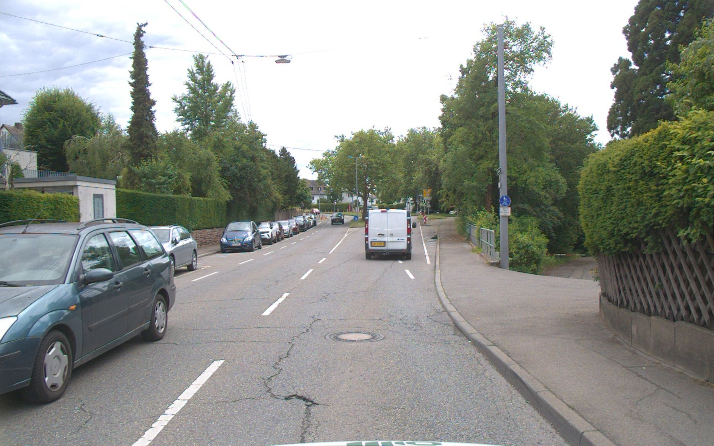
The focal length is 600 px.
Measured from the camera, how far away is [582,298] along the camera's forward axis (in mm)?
11352

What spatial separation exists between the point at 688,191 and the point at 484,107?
37.1 meters

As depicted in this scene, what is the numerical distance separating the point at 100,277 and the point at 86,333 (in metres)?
0.75

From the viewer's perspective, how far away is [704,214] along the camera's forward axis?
5.01 meters

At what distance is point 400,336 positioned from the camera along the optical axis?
306 inches

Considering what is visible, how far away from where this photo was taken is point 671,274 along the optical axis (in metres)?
6.02

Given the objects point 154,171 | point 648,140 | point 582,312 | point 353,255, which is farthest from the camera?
point 154,171

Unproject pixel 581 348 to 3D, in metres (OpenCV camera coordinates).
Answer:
(2.33, 1.31, 6.39)

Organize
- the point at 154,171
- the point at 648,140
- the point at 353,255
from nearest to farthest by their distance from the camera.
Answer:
the point at 648,140, the point at 353,255, the point at 154,171

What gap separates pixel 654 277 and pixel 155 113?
3276 cm

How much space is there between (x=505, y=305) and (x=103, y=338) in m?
6.63

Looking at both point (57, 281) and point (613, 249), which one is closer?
point (57, 281)

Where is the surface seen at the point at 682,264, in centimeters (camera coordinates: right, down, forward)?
(304, 41, 572)

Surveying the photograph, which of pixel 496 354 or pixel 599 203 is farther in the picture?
pixel 599 203

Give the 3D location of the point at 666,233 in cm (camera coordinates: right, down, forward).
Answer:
(303, 14, 598)

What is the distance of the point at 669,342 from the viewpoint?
5876 mm

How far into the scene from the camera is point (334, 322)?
29.2ft

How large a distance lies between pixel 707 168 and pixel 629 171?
1309mm

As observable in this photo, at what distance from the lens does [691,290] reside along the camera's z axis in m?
5.57

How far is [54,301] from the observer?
5218 mm

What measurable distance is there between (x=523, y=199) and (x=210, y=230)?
22.9 metres

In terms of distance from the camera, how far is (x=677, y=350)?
5.69 m
